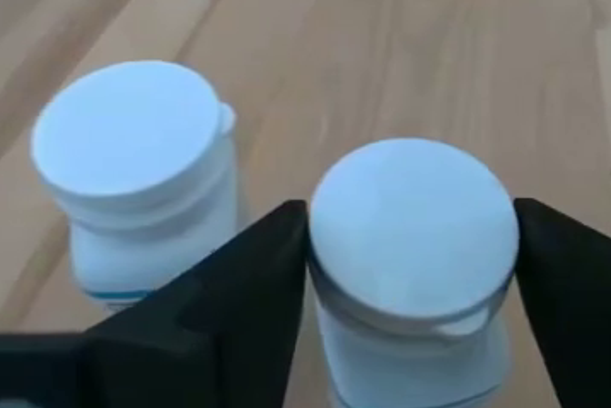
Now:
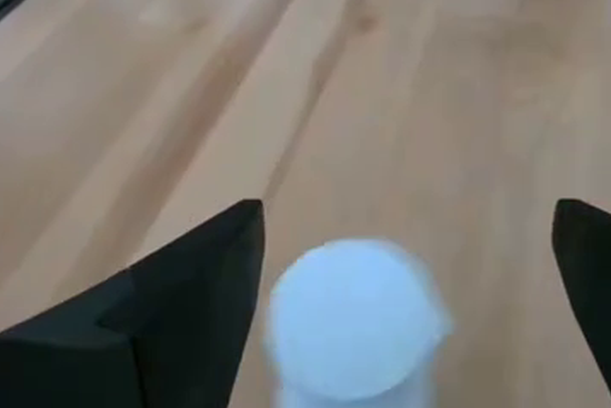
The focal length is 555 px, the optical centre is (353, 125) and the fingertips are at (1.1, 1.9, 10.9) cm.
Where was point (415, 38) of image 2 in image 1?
out of view
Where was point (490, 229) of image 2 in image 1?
[393, 103]
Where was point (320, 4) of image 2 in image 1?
out of view
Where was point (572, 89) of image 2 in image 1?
out of view
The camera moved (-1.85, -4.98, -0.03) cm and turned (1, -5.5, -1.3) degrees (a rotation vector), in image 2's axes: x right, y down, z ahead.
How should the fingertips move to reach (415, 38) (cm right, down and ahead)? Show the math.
Same point in image 1: out of view, so can't triangulate
Estimated depth ≈ 32.3 cm
Right of the camera = (x - centre x) × depth / focal length = (415 - 353) × 32.3 / 555 = 3.6 cm
Down from the camera = (y - centre y) × depth / focal length = (38 - 125) × 32.3 / 555 = -5.1 cm
Offset = (right, down, depth) - fingertips = (3.6, -5.1, 32.3) - (1.1, 1.9, 10.9) = (2.5, -7.0, 21.4) cm
Between the fingers? no
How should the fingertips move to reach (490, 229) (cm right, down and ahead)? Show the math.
Same point in image 1: (393, 103)
Lens distortion: small
With the camera's turn undone = (393, 103) rotated by (-1, 5.5, 1.3) degrees = (447, 114)
Shift in y = 114 - 229 = -115 px
Pixels from centre = 114 - 125 = -11 px
Depth = (focal length × move down - pixels from centre × move ahead) / shift = (555 × (-4.98) - (-11) × (-0.03)) / (-115) = (-2763.9 - 0.33) / (-115) = -2764.23 / (-115) = 24.0 cm
Right of the camera = (x - centre x) × depth / focal length = (490 - 353) × 24.0 / 555 = 5.9 cm
Down from the camera = (y - centre y) × depth / focal length = (229 - 125) × 24.0 / 555 = 4.5 cm
Offset = (right, down, depth) - fingertips = (5.9, 4.5, 24.0) - (1.1, 1.9, 10.9) = (4.8, 2.6, 13.1) cm
Between the fingers? no
